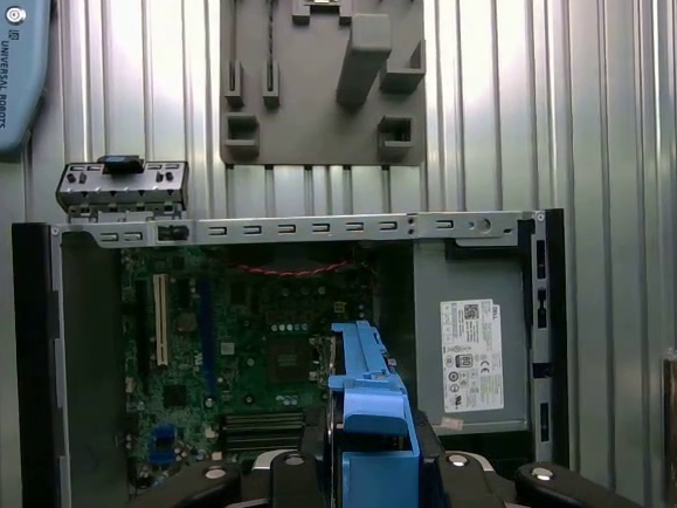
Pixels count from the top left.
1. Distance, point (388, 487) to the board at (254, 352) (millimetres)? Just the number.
347
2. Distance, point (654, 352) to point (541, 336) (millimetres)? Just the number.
275
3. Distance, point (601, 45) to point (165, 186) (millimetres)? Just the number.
471
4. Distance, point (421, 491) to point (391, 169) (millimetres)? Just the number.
387
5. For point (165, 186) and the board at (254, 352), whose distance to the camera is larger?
board at (254, 352)
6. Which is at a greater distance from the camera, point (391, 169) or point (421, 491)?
point (391, 169)
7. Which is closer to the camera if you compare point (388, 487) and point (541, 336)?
point (388, 487)
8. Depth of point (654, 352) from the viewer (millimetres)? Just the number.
496
